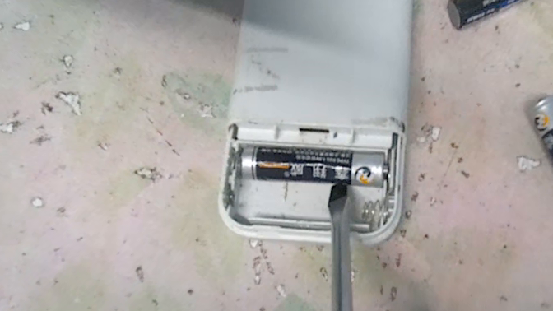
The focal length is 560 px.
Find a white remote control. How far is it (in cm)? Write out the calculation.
Location: (328, 34)
Opposite edges: (238, 37), (411, 47)
Size in the image = sqrt((411 - 238)^2 + (47 - 37)^2) = 173 px
True size ≈ 5.4 cm
Depth = focal length * true size / size in the image = 560 * 5.4 / 173 = 17.5 cm
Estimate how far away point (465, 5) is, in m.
0.181
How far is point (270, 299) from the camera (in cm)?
16.6
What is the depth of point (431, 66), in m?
0.186
